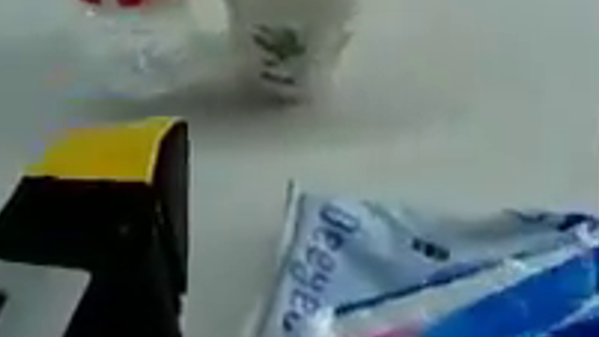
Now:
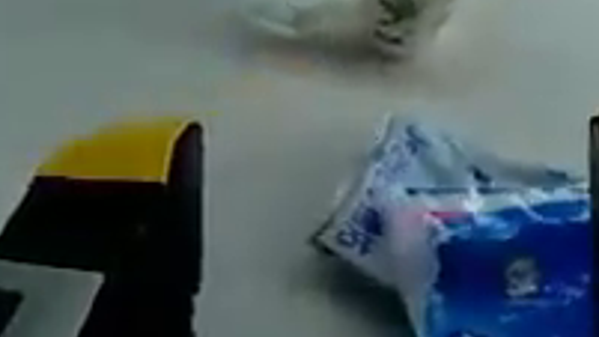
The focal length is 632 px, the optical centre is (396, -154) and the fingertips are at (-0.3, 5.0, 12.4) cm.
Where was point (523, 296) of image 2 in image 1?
out of view
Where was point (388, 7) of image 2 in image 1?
[267, 46]
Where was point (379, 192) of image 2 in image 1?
[300, 324]
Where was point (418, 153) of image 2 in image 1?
[344, 245]
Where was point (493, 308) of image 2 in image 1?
out of view
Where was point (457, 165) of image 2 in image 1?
[399, 248]
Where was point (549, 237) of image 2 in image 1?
out of view
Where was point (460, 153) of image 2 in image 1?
[400, 227]
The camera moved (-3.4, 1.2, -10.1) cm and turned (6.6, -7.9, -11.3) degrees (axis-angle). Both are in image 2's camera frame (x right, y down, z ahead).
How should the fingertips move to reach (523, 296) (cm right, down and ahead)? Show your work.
Same point in image 1: out of view, so can't triangulate
Depth by eye ≈ 19.6 cm
Right of the camera ≈ 4.9 cm
Down from the camera ≈ 17.5 cm
Offset = (right, down, depth) - fingertips = (4.9, 17.5, 19.6) - (-0.3, 5.0, 12.4) = (5.2, 12.5, 7.2) cm
Between the fingers? no
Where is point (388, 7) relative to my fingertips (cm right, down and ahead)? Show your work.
Same point in image 1: (267, 46)
Lens distortion: small
With the camera's turn undone = (267, 46) rotated by (-6.6, 7.9, 11.3) degrees = (308, 102)
Parallax in y = 102 - 7 = 95 px
Pixels from centre = 102 - (-154) = 256 px
Depth = (focal length · move down - pixels from centre · move ahead) / parallax = (632 · 1.2 - 256 · (-10.1)) / 95 = (758.4 - (-2585.6)) / 95 = 3344 / 95 = 35.2 cm
Right of the camera ≈ -0.4 cm
Down from the camera ≈ 9.2 cm
Offset = (right, down, depth) - fingertips = (-0.4, 9.2, 35.2) - (-0.3, 5.0, 12.4) = (-0.1, 4.2, 22.8) cm
Between the fingers? no
